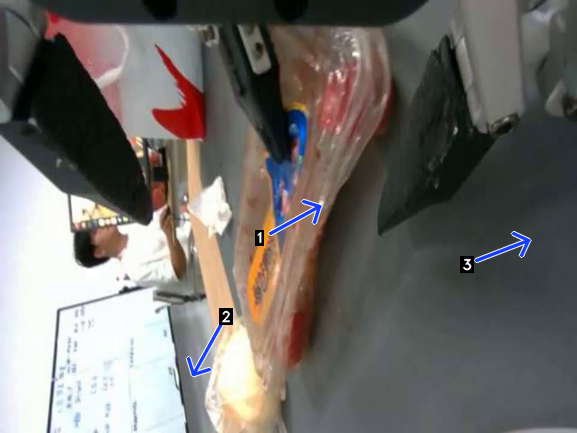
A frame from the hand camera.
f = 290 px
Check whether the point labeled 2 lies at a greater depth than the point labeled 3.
yes
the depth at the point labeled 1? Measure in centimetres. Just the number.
13.7
